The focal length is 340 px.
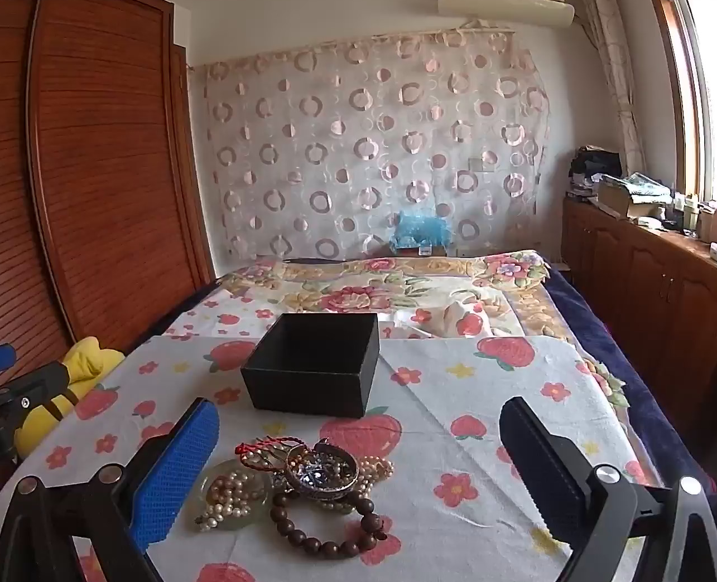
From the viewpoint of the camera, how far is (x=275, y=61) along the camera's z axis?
6.057ft

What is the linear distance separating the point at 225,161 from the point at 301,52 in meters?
0.915

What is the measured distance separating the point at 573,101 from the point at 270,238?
7.526ft

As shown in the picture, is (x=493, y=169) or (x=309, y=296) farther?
(x=493, y=169)

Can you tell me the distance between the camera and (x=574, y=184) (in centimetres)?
182.1

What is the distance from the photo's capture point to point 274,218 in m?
2.272

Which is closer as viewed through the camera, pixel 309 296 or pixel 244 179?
pixel 309 296

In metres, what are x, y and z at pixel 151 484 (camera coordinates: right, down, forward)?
(-0.050, 0.046, 0.061)

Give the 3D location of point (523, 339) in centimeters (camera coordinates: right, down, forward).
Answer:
(22.6, 6.5, 43.0)

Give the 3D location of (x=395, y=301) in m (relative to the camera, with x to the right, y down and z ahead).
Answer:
(0.133, 0.039, 1.224)

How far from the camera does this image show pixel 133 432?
0.317 meters

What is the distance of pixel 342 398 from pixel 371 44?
218.1 centimetres

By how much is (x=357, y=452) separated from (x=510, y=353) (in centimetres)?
23.7

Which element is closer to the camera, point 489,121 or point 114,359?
point 114,359

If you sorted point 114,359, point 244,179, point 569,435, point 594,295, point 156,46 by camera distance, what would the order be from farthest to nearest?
point 244,179
point 594,295
point 156,46
point 114,359
point 569,435

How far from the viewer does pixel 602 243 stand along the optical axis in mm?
1513

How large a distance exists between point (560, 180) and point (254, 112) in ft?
6.782

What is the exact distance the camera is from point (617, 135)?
163.7 centimetres

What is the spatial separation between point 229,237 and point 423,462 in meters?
2.375

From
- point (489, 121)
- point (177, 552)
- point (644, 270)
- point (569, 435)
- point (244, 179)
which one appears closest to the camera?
point (177, 552)

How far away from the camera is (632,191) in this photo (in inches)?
46.39

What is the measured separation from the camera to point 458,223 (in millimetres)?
2128

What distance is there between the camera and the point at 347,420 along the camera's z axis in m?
0.333
